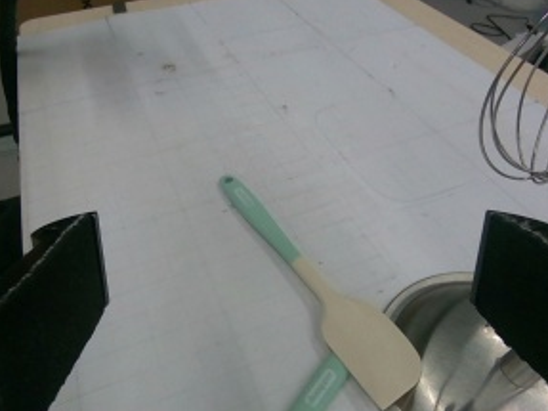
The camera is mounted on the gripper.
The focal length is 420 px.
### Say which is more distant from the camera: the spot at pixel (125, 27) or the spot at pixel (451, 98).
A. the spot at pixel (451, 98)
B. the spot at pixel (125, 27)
B

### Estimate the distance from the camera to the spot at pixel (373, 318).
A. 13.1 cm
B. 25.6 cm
B

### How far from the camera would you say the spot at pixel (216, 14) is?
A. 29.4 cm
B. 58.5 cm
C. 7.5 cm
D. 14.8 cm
B

